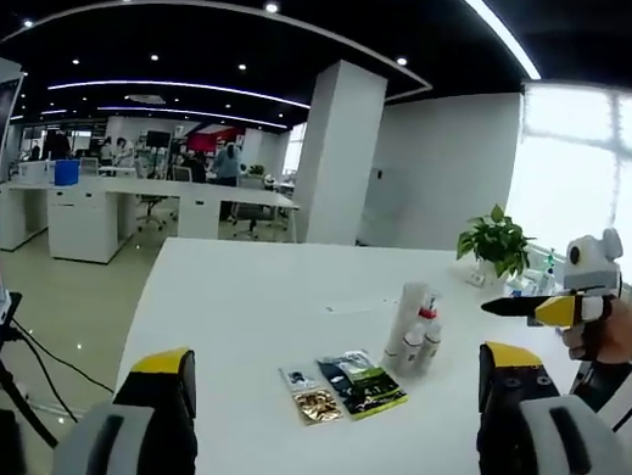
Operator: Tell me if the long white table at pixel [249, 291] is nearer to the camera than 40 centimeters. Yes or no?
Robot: no
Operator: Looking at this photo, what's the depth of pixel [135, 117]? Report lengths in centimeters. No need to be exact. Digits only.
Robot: 453
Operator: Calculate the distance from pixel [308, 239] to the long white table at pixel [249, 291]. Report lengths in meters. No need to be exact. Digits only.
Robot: 2.26
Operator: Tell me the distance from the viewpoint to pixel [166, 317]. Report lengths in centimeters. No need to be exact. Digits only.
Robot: 46
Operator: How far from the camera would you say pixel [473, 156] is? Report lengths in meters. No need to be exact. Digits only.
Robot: 2.38
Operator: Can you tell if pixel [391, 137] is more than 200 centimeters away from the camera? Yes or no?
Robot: yes
